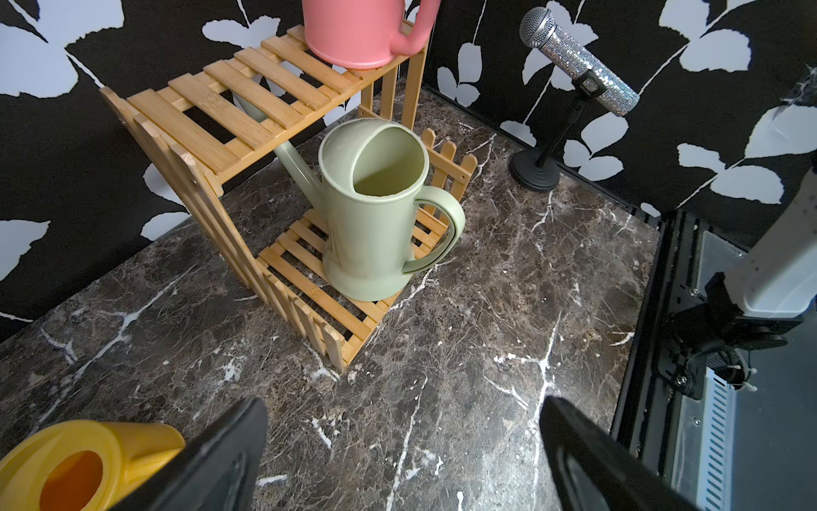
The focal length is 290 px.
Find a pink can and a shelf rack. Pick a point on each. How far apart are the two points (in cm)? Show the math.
Pink can: pixel (353, 31), depth ≈ 24.7 cm
Shelf rack: pixel (227, 113), depth ≈ 22.1 cm
Difference across the image ≈ 12.1 cm
Depth difference = 24.7 − 22.1 = 2.6 cm
Total distance = √(difference across the image² + depth difference²) = √(12.1² + 2.6²) = 12.4 cm
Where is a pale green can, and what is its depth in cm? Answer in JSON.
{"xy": [371, 221], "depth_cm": 29.1}
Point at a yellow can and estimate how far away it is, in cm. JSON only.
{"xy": [88, 465], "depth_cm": 24.3}
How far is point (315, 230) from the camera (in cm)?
49.5
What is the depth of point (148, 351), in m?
0.379
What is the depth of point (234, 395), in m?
0.368
